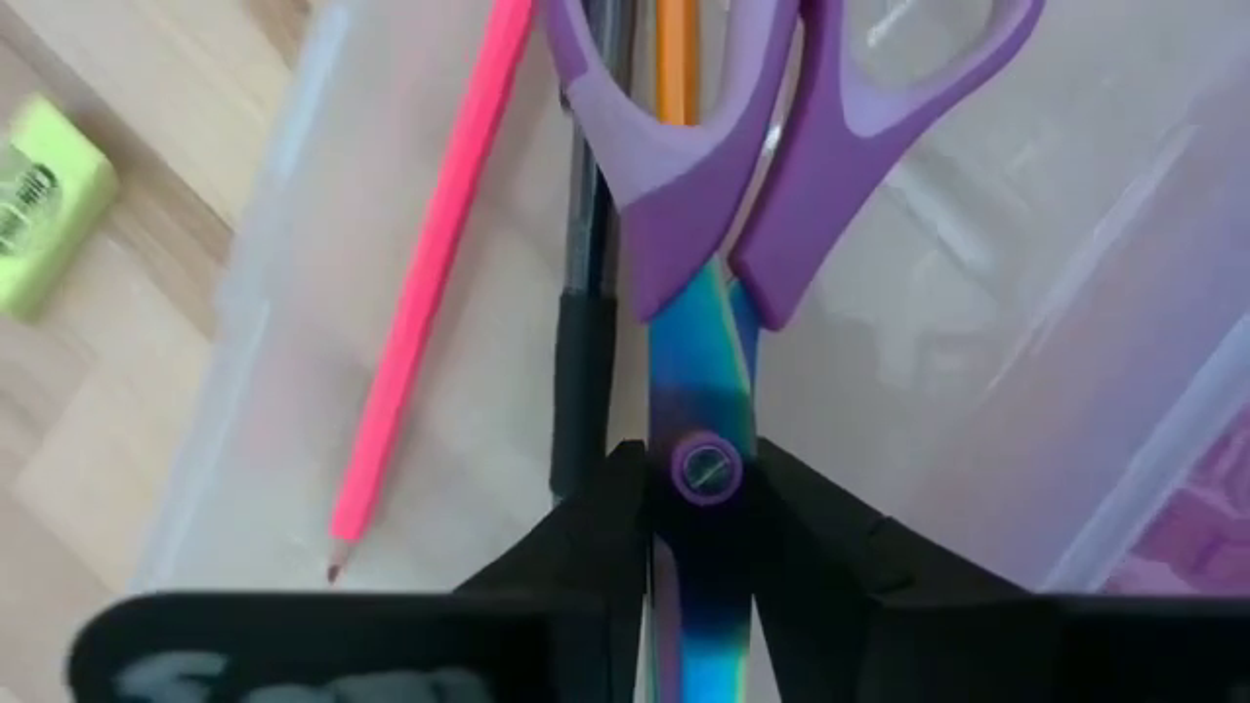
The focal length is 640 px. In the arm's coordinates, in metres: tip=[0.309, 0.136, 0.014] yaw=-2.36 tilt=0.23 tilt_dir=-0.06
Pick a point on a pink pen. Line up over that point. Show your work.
Pink pen: pixel (434, 274)
Going straight down, the gripper lands at: (689, 462)
Gap right in the image: about -0.052 m
Gap up in the image: about 0.031 m
Image right, in the arm's axes = (cos(yaw), sin(yaw)) = (cos(-2.36), sin(-2.36)) = (-0.710, -0.704)
Image up, in the arm's axes = (-sin(yaw), cos(yaw)) = (0.704, -0.710)
Move = gap right * image right + gap up * image up = -0.052 * (-0.710, -0.704) + 0.031 * (0.704, -0.710) = (0.059, 0.015) m
New position = tip + move = (0.309, 0.136) + (0.059, 0.015) = (0.368, 0.151) m
Distance to move = sqrt(0.059^2 + 0.015^2) = 0.061 m
Already lined up (within 0.02 m)? 0.061 >= 0.02, so no
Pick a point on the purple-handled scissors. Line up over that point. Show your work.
Purple-handled scissors: pixel (698, 202)
Going straight down, the gripper lands at: (689, 462)
Gap right in the image: about 0.001 m
Gap up in the image: about 0.042 m
Image right, in the arm's axes = (cos(yaw), sin(yaw)) = (cos(-2.36), sin(-2.36)) = (-0.710, -0.704)
Image up, in the arm's axes = (-sin(yaw), cos(yaw)) = (0.704, -0.710)
Move = gap right * image right + gap up * image up = 0.001 * (-0.710, -0.704) + 0.042 * (0.704, -0.710) = (0.029, -0.031) m
New position = tip + move = (0.309, 0.136) + (0.029, -0.031) = (0.338, 0.105) m
Distance to move = sqrt(0.029^2 + (-0.031)^2) = 0.042 m
Already lined up (within 0.02 m)? 0.042 >= 0.02, so no
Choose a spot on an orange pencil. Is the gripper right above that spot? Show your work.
Orange pencil: pixel (676, 57)
Going straight down, the gripper lands at: (689, 462)
Gap right in the image: about -0.003 m
Gap up in the image: about 0.066 m
Image right, in the arm's axes = (cos(yaw), sin(yaw)) = (cos(-2.36), sin(-2.36)) = (-0.710, -0.704)
Image up, in the arm's axes = (-sin(yaw), cos(yaw)) = (0.704, -0.710)
Move = gap right * image right + gap up * image up = -0.003 * (-0.710, -0.704) + 0.066 * (0.704, -0.710) = (0.049, -0.045) m
New position = tip + move = (0.309, 0.136) + (0.049, -0.045) = (0.358, 0.091) m
Distance to move = sqrt(0.049^2 + (-0.045)^2) = 0.067 m
Lined up (within 0.02 m)? 0.067 >= 0.02, so no
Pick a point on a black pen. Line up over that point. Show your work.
Black pen: pixel (583, 334)
Going straight down, the gripper lands at: (689, 462)
Gap right in the image: about -0.020 m
Gap up in the image: about 0.021 m
Image right, in the arm's axes = (cos(yaw), sin(yaw)) = (cos(-2.36), sin(-2.36)) = (-0.710, -0.704)
Image up, in the arm's axes = (-sin(yaw), cos(yaw)) = (0.704, -0.710)
Move = gap right * image right + gap up * image up = -0.020 * (-0.710, -0.704) + 0.021 * (0.704, -0.710) = (0.029, -0.001) m
New position = tip + move = (0.309, 0.136) + (0.029, -0.001) = (0.338, 0.135) m
Distance to move = sqrt(0.029^2 + (-0.001)^2) = 0.029 m
Already lined up (within 0.02 m)? 0.029 >= 0.02, so no
